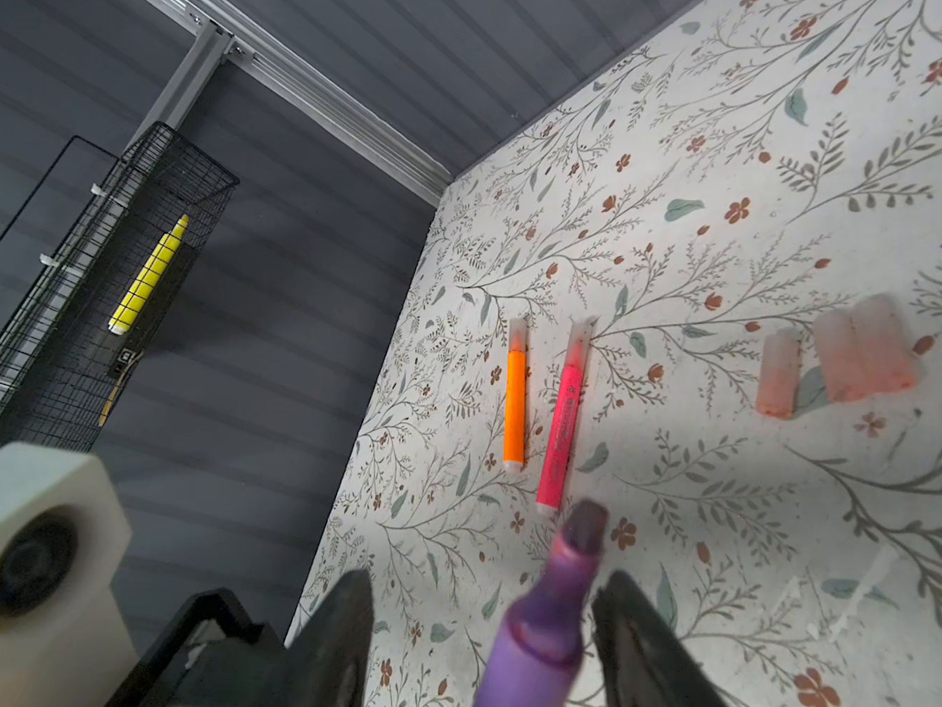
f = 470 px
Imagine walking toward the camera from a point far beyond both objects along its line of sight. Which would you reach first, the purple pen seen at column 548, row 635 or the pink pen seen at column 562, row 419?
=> The pink pen
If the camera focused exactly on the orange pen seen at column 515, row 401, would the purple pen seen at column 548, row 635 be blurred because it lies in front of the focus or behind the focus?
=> In front of the focus
